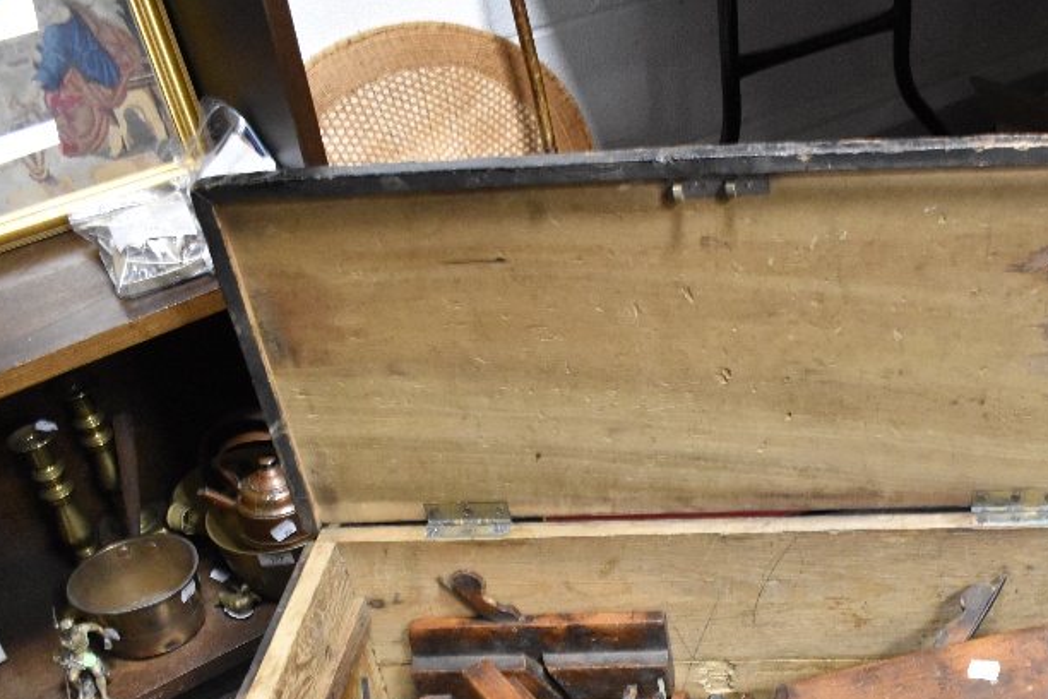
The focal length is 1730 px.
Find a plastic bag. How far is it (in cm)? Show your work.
Location: (166, 209)
Opposite edges: (110, 281), (245, 122)
Apparent span = sqrt((245 - 110)^2 + (281 - 122)^2) = 209 px
Real span ≈ 21.9 cm
Distance from the camera = focal length * real span / apparent span = 1730 * 21.9 / 209 = 181.3 cm
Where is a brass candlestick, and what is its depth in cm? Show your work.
Location: (53, 485)
Opposite edges: (26, 425), (88, 555)
Apparent span = sqrt((88 - 26)^2 + (555 - 425)^2) = 144 px
Real span ≈ 15.7 cm
Distance from the camera = focal length * real span / apparent span = 1730 * 15.7 / 144 = 188.6 cm
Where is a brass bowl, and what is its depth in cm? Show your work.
Location: (142, 593)
Opposite edges: (71, 576), (204, 609)
Apparent span = sqrt((204 - 71)^2 + (609 - 576)^2) = 137 px
Real span ≈ 15.4 cm
Distance from the camera = focal length * real span / apparent span = 1730 * 15.4 / 137 = 194.5 cm
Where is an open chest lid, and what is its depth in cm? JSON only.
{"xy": [744, 324], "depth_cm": 150.4}
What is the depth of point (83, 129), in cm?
182.8
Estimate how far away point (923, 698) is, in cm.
161.2
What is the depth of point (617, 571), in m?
1.67
